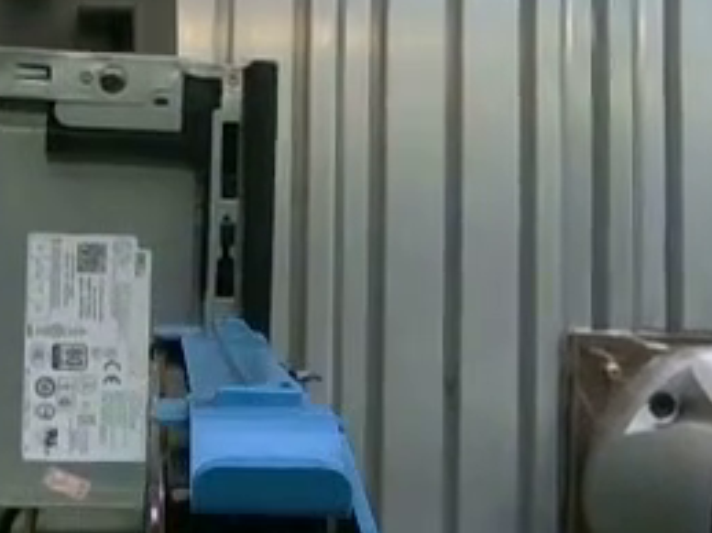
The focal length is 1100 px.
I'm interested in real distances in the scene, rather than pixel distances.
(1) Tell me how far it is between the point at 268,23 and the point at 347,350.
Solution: 0.169 m
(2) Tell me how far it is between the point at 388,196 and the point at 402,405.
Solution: 0.105 m
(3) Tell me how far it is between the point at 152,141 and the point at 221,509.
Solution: 0.266 m
